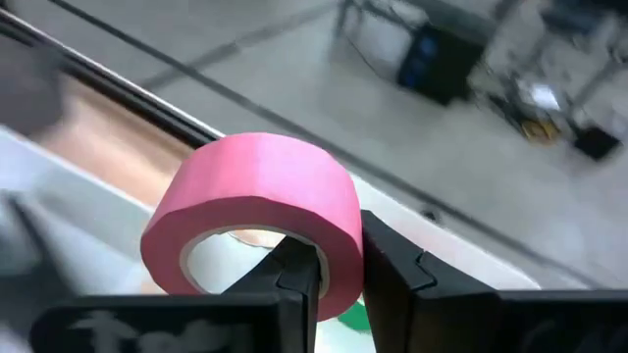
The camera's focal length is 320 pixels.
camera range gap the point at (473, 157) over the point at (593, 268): 1.4 feet
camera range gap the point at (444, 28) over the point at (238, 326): 6.9 feet
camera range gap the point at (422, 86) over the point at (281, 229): 7.7 feet
